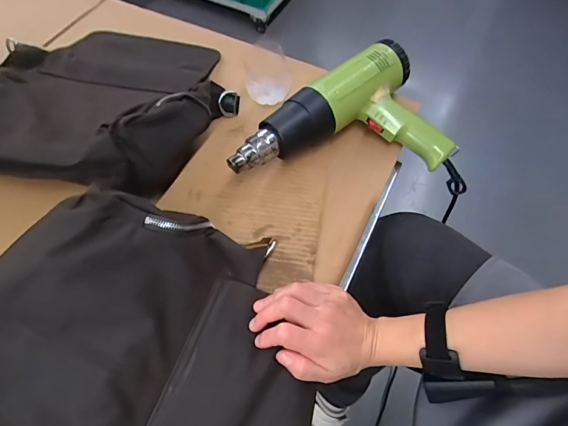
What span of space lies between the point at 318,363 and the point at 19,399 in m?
0.244

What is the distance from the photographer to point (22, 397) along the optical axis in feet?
1.027

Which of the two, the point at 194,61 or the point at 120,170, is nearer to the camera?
the point at 120,170

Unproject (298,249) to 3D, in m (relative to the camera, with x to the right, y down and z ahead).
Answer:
(0.017, 0.042, 0.441)

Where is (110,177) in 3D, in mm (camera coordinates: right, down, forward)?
(-185, -38, 425)

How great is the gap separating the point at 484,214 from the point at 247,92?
1394 mm

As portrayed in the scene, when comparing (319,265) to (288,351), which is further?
(319,265)

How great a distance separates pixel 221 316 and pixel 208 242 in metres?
0.076

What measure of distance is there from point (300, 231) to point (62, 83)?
36.9cm

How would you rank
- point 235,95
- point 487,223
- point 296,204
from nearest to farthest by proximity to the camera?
1. point 296,204
2. point 235,95
3. point 487,223

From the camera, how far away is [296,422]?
355 mm

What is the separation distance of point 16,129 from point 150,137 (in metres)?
0.137

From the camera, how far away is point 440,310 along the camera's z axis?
1.233 feet

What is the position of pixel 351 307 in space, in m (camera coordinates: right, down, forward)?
(0.072, 0.101, 0.407)

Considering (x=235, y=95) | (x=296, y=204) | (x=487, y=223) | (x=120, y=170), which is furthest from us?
(x=487, y=223)

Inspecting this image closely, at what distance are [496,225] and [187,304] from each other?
155.6cm

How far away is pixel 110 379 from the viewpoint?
1.120 feet

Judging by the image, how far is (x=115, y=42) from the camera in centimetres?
61.5

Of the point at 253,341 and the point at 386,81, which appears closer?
the point at 253,341

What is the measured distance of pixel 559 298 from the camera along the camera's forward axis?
0.983ft

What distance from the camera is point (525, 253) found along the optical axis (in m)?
1.544

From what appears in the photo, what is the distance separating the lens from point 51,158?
40.1cm

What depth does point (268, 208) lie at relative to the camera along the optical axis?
0.469 meters
